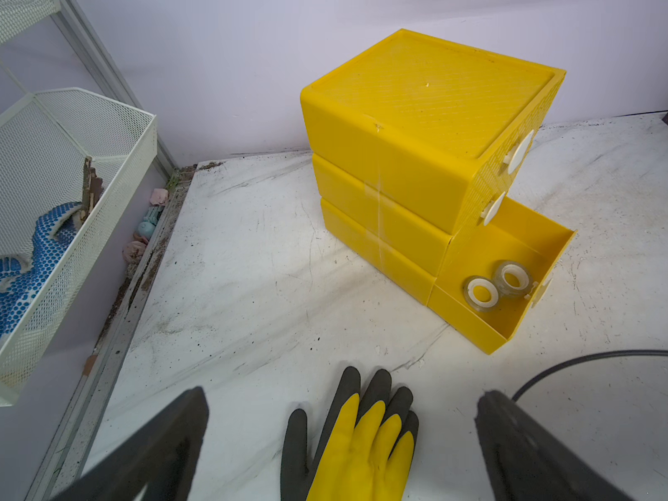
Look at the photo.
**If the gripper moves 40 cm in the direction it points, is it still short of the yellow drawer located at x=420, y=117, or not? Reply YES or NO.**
NO

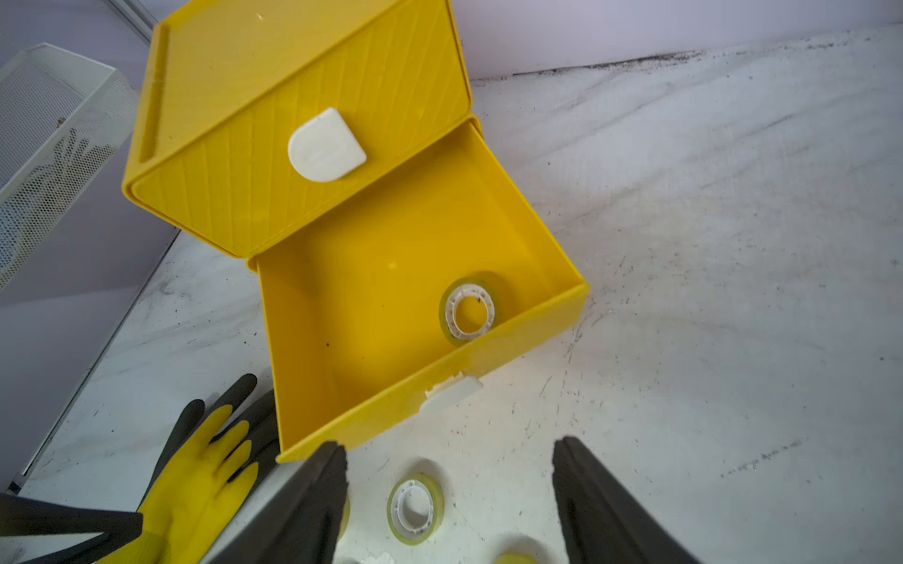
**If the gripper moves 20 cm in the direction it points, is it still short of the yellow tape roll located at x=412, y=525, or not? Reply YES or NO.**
NO

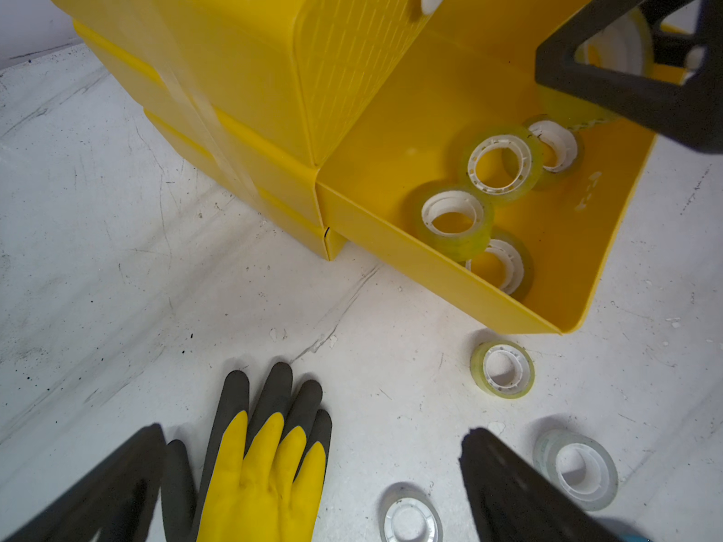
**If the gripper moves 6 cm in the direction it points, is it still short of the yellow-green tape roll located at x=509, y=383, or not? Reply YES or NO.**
YES

